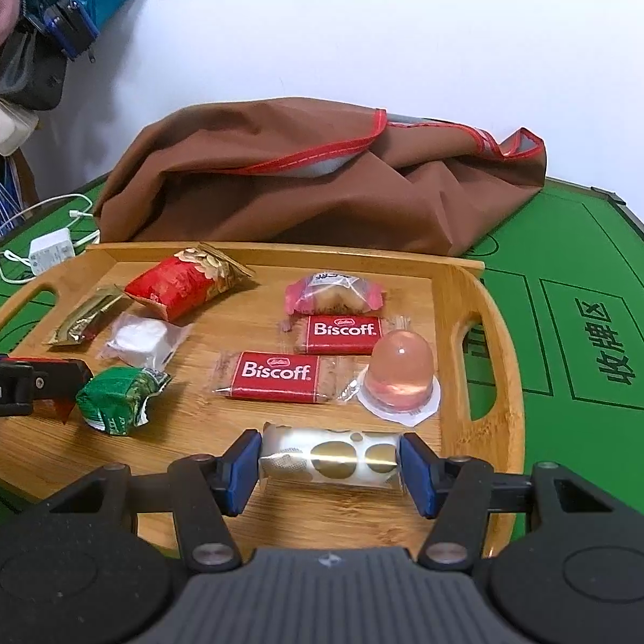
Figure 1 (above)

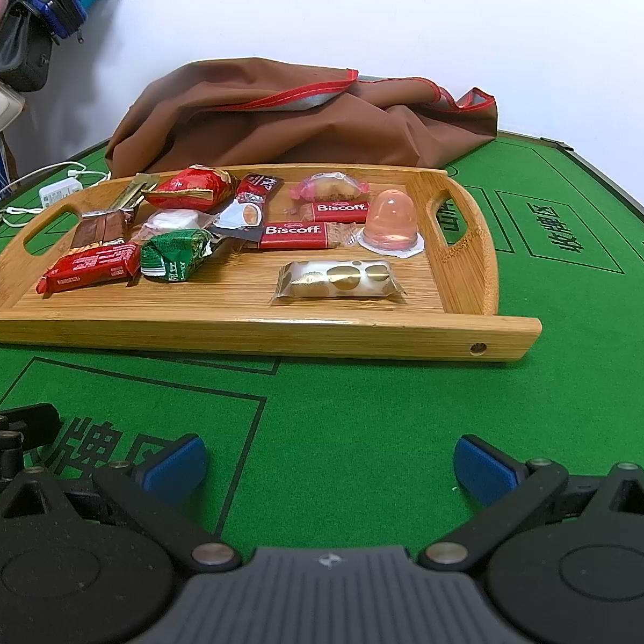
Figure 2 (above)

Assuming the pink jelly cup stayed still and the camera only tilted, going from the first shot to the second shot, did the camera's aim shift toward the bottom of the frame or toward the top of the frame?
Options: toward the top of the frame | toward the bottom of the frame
toward the bottom of the frame
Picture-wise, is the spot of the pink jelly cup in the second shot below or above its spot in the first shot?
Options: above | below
above
